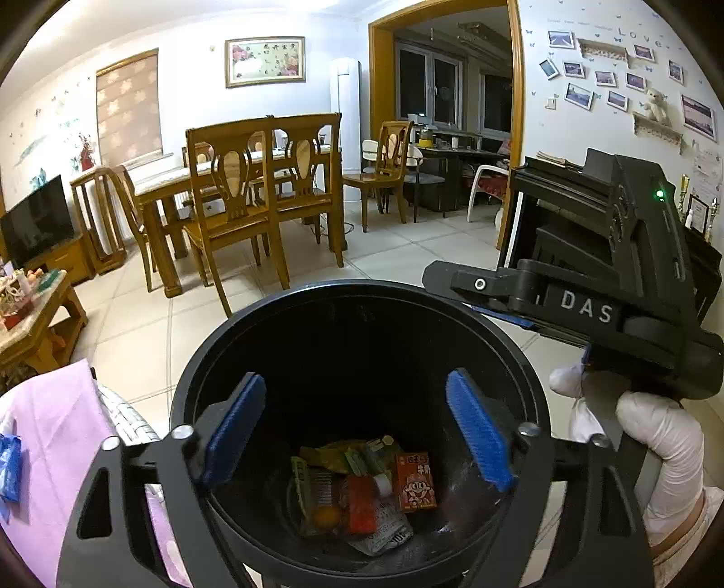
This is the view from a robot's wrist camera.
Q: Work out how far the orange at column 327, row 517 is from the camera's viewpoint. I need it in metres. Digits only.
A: 0.30
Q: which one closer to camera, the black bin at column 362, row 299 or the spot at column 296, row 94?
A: black bin at column 362, row 299
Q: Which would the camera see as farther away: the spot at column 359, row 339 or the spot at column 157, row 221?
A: spot at column 157, row 221
